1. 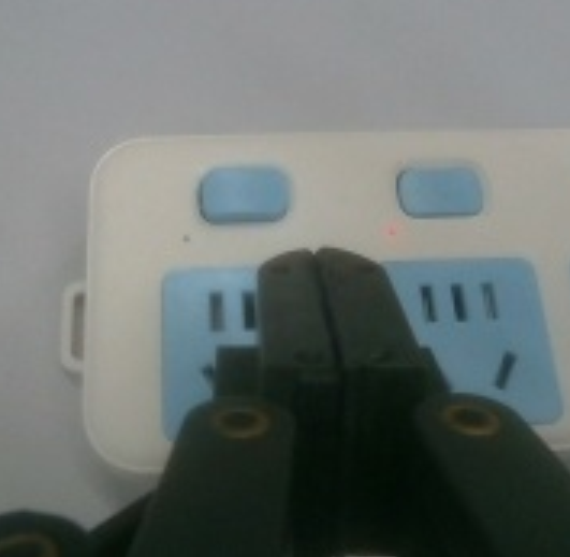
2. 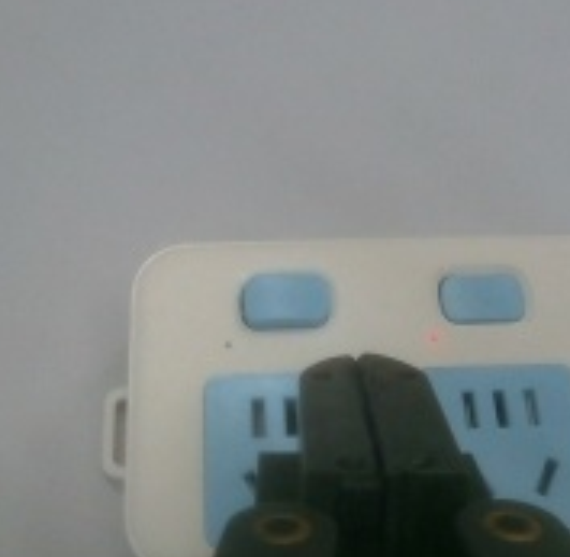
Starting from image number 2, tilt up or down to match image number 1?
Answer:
Down.
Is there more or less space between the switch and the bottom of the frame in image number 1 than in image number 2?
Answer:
More.
